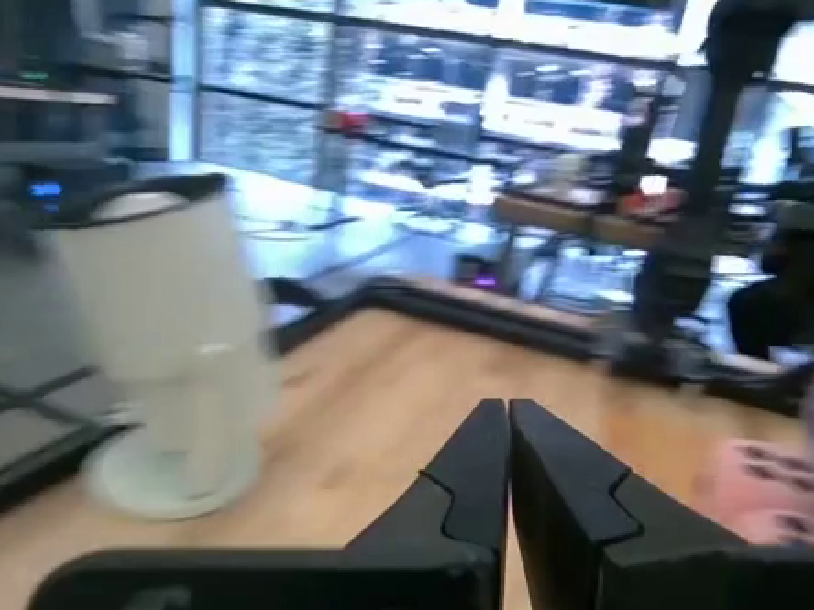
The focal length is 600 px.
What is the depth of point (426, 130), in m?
4.604
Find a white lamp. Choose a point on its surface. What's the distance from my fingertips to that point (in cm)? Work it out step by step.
Where the fingertips would meet: at (513, 419), depth ≈ 11.0 cm
White lamp: at (171, 303), depth ≈ 31.9 cm
Ahead = object depth − fingertip depth = 31.9 − 11.0 = 20.9 cm
Right of the fingertips ≈ -16.5 cm
Down from the fingertips ≈ -2.6 cm
Distance = √(ahead² + right² + down²) = √(20.9² + (-16.5)² + (-2.6)²) = 26.8 cm
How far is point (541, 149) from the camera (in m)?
4.351
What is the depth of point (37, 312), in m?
2.521
